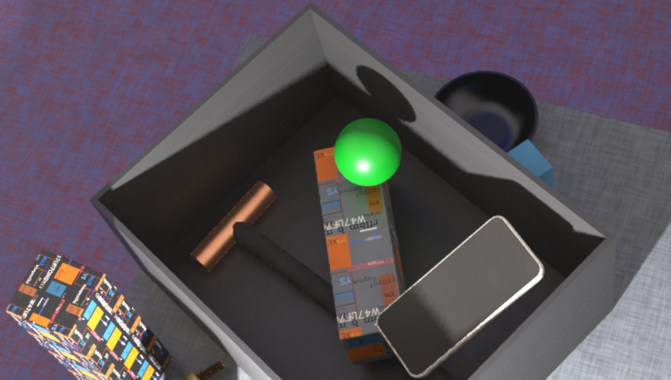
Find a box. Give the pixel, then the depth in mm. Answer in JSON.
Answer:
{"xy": [86, 322], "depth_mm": 1139}

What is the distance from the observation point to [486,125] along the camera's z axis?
138.6 centimetres

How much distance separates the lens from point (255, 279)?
4.428ft

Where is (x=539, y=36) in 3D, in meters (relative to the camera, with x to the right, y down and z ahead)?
(0.360, -0.271, 2.250)

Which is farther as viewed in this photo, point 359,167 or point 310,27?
point 310,27

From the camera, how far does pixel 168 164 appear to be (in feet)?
4.21

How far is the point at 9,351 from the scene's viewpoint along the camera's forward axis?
214.4 centimetres

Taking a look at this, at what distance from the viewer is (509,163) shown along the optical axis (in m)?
1.17

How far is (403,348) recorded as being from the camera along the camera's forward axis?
3.851 feet

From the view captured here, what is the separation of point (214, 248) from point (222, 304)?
0.194ft

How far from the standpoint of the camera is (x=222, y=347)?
51.02 inches

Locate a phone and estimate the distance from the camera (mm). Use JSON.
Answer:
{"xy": [459, 296], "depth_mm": 1164}

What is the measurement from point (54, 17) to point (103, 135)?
302 millimetres

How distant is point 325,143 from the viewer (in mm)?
1412

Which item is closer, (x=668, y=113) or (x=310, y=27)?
(x=310, y=27)

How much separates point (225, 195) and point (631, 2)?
1.12 m

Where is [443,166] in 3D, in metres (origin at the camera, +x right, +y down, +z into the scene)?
(0.113, -0.024, 1.332)

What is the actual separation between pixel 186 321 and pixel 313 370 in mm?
152

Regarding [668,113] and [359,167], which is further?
[668,113]
